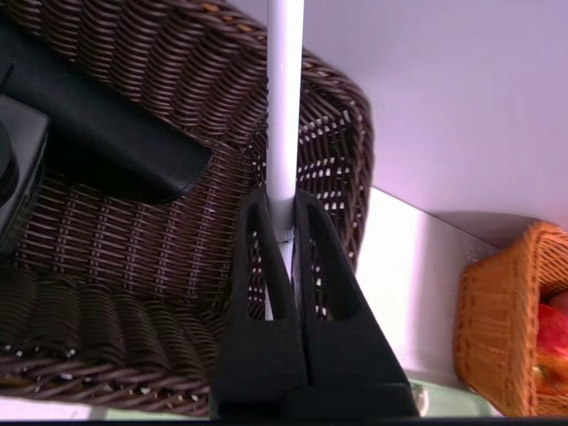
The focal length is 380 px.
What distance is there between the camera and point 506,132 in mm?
267

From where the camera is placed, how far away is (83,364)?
14.9 cm

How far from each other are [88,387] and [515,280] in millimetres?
350

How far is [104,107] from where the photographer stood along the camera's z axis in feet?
0.599

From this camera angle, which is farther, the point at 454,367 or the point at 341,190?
the point at 454,367

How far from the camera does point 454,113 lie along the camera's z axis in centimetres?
25.9

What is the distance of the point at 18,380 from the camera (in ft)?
0.441

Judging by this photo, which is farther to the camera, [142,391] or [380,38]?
[380,38]

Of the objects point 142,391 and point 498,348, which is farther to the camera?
point 498,348

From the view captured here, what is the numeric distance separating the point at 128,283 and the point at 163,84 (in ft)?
0.436

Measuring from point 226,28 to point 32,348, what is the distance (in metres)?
0.177

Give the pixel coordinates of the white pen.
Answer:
[284, 107]

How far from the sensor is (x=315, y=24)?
0.211 m

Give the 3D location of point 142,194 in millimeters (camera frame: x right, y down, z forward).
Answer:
(-81, -11, 212)

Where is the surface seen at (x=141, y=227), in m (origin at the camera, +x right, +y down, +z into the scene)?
(-0.097, 0.010, 0.252)

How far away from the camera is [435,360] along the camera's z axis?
0.393 metres

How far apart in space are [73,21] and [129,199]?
0.106m

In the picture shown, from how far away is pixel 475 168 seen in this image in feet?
1.038
